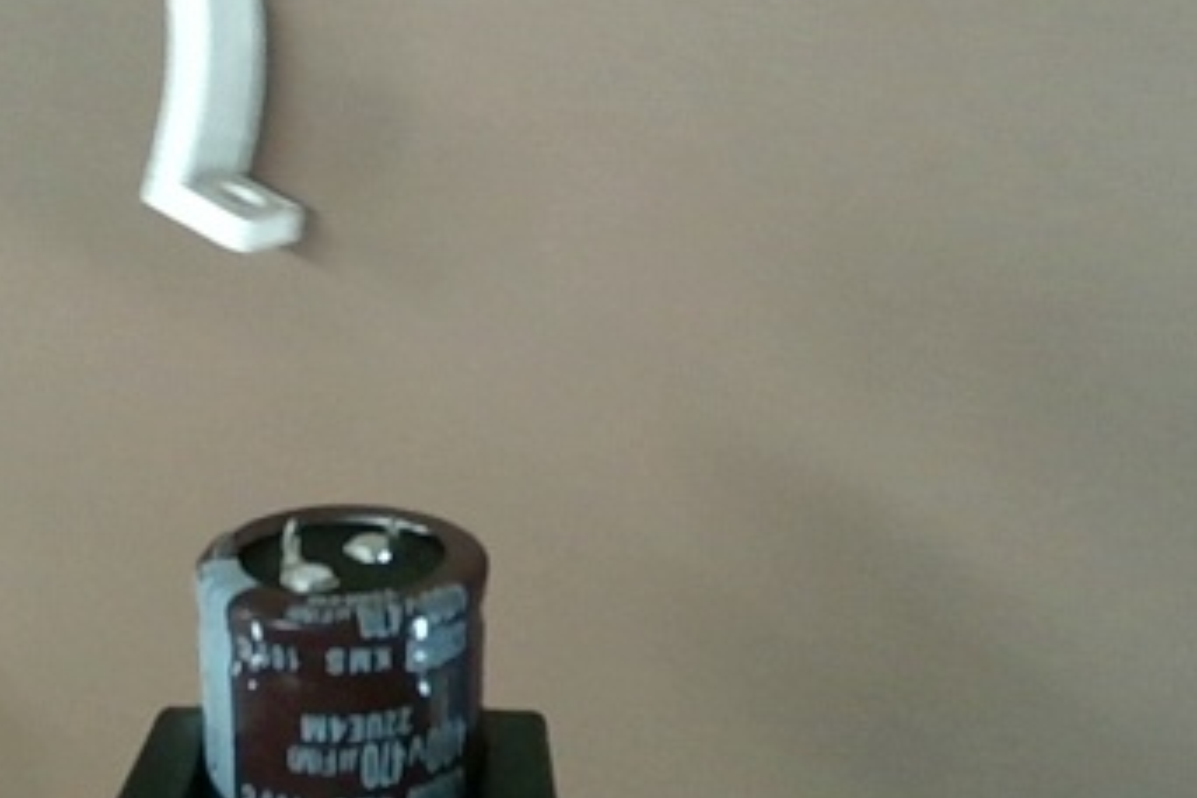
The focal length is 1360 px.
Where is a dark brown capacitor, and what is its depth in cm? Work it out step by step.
Position in the image: (337, 607)
Edge pixels: (208, 764), (477, 764)
Apparent size = 477 - 208 = 269 px
Real size ≈ 2.8 cm
Distance from the camera = focal length · real size / apparent size = 1360 · 2.8 / 269 = 14.2 cm
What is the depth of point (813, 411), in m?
0.28
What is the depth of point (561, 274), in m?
0.29
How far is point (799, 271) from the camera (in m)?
0.28
